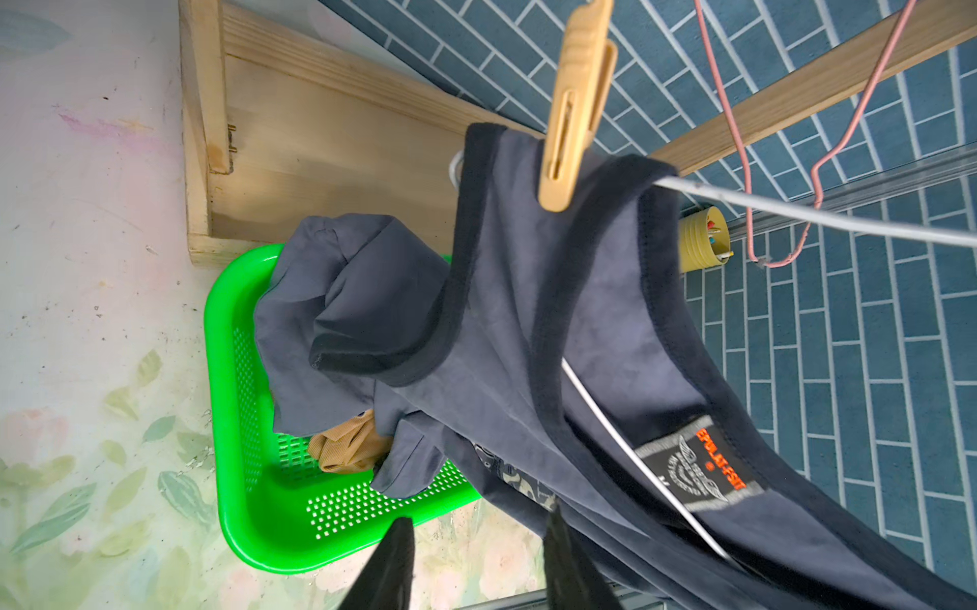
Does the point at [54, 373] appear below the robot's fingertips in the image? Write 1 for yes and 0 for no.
0.
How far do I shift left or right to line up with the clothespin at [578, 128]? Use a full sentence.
Measured sideways from the fingers, the position of the clothespin at [578, 128] is 3.4 cm right.
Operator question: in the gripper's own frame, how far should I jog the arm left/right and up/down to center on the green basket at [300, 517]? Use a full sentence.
The alignment correction needed for the green basket at [300, 517] in gripper coordinates is 17.2 cm left and 21.6 cm down.
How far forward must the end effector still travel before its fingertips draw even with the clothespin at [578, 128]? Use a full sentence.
Looking down the gripper's axis, the fingertips are behind the clothespin at [578, 128] by 7.0 cm.
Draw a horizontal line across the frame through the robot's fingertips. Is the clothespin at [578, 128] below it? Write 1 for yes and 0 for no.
0.
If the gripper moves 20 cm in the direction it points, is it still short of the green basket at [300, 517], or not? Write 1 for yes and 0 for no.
0
